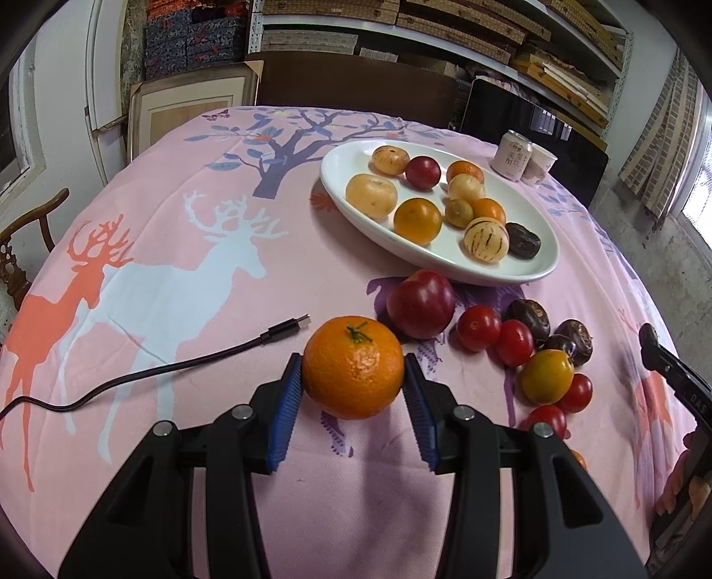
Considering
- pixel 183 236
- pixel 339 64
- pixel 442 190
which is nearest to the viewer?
pixel 183 236

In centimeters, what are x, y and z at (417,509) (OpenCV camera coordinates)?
(3.2, 10.5, 10.1)

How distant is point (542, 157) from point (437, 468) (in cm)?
57.0

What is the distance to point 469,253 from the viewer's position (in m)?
0.223

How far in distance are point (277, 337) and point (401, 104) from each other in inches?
45.72

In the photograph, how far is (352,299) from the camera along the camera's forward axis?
181 mm

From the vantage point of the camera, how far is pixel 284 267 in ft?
0.619

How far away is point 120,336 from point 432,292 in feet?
0.627

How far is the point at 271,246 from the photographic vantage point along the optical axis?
0.200 metres

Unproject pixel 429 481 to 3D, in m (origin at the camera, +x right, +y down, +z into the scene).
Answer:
(0.039, 0.095, 0.111)

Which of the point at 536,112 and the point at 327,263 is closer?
the point at 327,263

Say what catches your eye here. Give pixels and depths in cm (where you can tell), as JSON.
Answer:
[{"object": "orange tangerine", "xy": [353, 368], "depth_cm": 9.9}, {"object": "large red fruit", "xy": [421, 303], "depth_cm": 14.4}, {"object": "wooden chair", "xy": [10, 269]}, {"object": "yellow-orange fruit", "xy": [546, 377], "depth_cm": 13.1}, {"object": "black USB cable", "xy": [178, 365]}, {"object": "white oval plate", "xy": [352, 156], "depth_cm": 28.3}]

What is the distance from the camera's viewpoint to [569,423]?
13.7 centimetres

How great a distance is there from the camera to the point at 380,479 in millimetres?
110

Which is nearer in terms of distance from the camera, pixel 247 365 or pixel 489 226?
pixel 247 365

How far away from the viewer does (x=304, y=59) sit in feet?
2.560

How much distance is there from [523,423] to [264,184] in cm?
30.7

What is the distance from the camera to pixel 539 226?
10.01 inches
